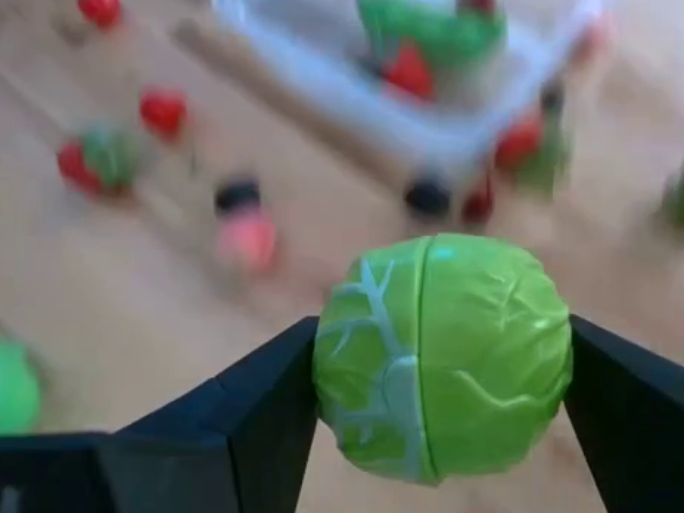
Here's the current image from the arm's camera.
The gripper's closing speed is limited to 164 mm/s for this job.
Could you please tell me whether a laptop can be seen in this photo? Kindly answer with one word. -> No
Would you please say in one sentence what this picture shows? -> A dark gripper is holding a shiny green toy that looks like a cabbage, with small colourful objects blurred on the surface behind it.
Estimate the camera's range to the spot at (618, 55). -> 27.9 cm.
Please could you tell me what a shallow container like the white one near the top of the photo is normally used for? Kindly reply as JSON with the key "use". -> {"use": "holding or carrying items"}
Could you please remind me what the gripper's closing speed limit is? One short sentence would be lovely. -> The closing speed limit is 164 mm/s.
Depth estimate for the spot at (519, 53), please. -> 29.3 cm.
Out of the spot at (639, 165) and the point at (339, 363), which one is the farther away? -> The spot at (639, 165).
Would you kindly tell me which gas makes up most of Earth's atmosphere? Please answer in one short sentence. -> Nitrogen makes up most of Earth's atmosphere.
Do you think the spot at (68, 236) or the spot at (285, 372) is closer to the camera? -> The spot at (285, 372).
